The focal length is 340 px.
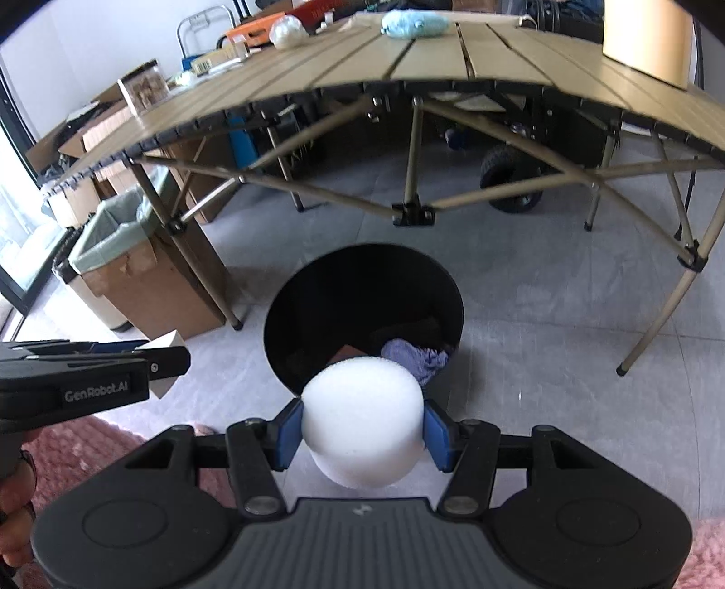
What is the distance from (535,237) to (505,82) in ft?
2.21

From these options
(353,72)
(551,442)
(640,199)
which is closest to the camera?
(551,442)

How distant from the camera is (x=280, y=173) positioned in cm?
101.8

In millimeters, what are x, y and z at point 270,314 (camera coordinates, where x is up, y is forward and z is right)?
(14, 376, -107)

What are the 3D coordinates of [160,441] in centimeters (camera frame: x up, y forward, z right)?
(-3.1, 7.5, -5.5)

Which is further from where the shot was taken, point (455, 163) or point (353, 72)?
point (455, 163)

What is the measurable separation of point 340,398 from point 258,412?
0.54 metres

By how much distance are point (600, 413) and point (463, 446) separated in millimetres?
568

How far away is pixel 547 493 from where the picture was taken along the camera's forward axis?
0.180 feet

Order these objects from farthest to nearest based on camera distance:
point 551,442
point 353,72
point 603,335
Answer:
point 603,335, point 353,72, point 551,442

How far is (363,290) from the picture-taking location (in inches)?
18.62

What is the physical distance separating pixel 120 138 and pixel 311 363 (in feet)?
1.46

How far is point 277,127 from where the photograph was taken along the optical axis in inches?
30.08

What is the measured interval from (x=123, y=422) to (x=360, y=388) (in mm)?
810

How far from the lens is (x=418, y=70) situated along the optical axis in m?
0.19

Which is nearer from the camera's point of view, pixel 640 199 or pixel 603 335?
pixel 603 335

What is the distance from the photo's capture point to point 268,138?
3.076 ft

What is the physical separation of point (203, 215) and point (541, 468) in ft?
3.86

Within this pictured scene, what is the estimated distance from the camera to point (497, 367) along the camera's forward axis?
579 mm

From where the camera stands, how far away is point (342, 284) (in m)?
0.46

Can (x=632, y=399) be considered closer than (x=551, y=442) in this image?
No

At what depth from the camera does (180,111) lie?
0.934ft

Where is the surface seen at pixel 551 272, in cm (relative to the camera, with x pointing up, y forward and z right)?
(12.3, 67.4, 42.4)
